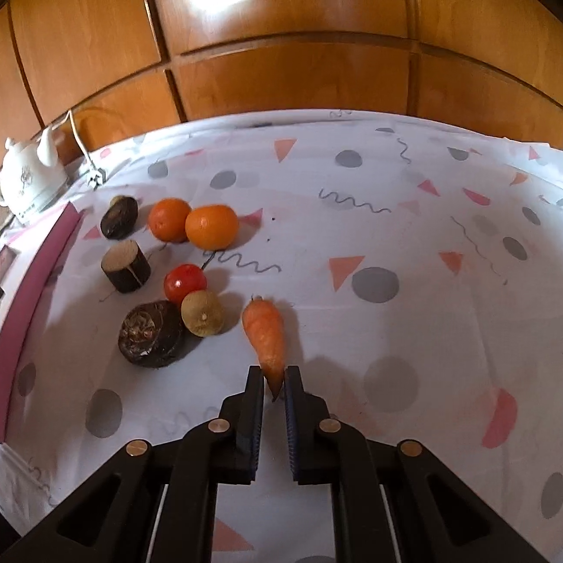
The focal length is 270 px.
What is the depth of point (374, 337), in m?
0.142
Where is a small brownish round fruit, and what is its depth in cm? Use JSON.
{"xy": [202, 313], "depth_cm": 14.4}
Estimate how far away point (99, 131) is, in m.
0.383
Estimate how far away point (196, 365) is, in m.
0.145
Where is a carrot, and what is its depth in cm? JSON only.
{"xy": [265, 333], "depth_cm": 13.6}
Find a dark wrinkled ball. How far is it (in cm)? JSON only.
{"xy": [151, 333], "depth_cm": 13.6}
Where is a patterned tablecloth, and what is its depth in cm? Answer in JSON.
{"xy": [409, 216], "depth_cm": 20.2}
